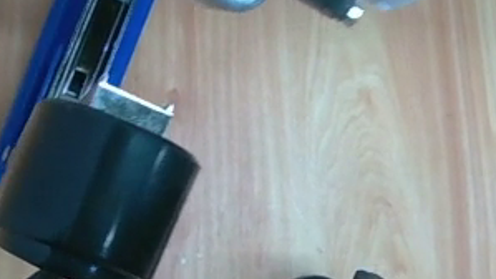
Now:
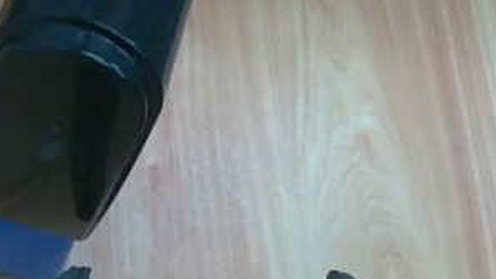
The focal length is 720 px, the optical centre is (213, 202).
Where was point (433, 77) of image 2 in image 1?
[434, 49]
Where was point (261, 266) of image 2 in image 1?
[263, 196]
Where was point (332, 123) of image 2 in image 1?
[339, 77]
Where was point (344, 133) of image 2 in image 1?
[349, 87]
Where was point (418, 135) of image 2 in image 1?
[416, 99]
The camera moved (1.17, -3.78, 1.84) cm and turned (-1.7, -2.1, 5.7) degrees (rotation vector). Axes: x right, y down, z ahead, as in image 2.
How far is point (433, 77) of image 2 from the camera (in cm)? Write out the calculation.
Same point in image 1: (434, 49)
Lens distortion: small
Corrected for the turn = (434, 49) rotated by (1.7, 2.1, -5.7) degrees = (447, 2)
Shift in y = 2 - 77 = -75 px
Pixels from centre = 2 - 202 = -200 px
Depth = (focal length * move down - pixels from centre * move ahead) / shift = (720 * (-3.78) - (-200) * 1.84) / (-75) = (-2721.6 - (-368)) / (-75) = -2353.6 / (-75) = 31.4 cm
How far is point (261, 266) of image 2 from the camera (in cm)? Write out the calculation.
Same point in image 1: (263, 196)
Lens distortion: small
Corrected for the turn = (263, 196) rotated by (1.7, 2.1, -5.7) degrees = (288, 168)
Shift in y = 168 - 266 = -98 px
Pixels from centre = 168 - 202 = -34 px
Depth = (focal length * move down - pixels from centre * move ahead) / shift = (720 * (-3.78) - (-34) * 1.84) / (-98) = (-2721.6 - (-62.56)) / (-98) = -2659.04 / (-98) = 27.1 cm
